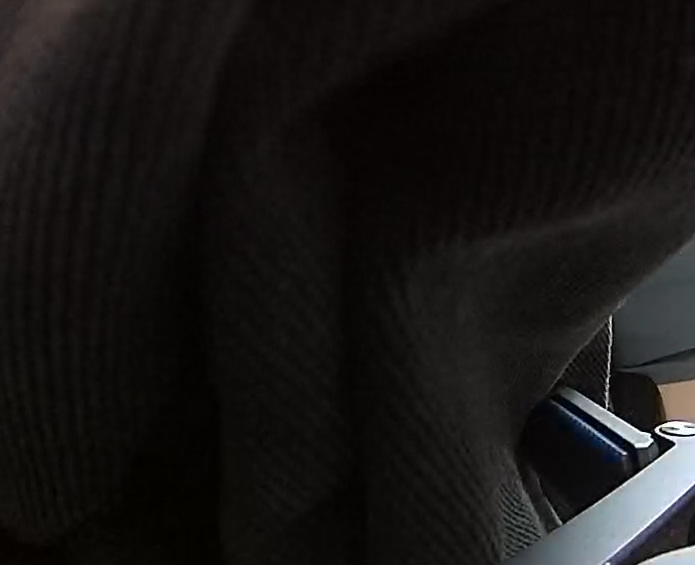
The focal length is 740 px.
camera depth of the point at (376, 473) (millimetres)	74
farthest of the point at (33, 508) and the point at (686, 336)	point at (686, 336)
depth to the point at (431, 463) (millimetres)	74
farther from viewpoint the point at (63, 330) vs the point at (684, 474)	point at (684, 474)
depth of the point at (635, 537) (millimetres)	78
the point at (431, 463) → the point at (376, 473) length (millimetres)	6
